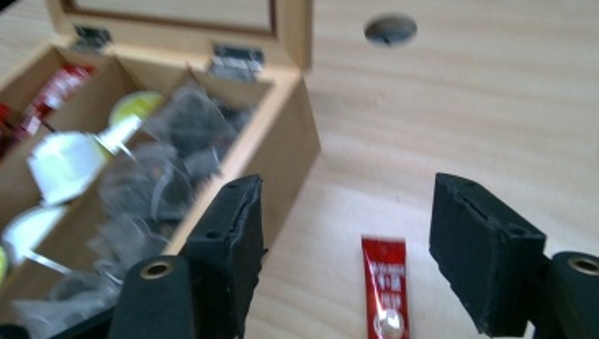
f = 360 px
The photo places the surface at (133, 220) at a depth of 19 centimetres.
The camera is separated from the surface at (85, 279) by 18 centimetres.
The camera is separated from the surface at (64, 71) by 30 centimetres.
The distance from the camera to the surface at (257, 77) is 22 centimetres.
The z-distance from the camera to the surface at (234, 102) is 24 centimetres.
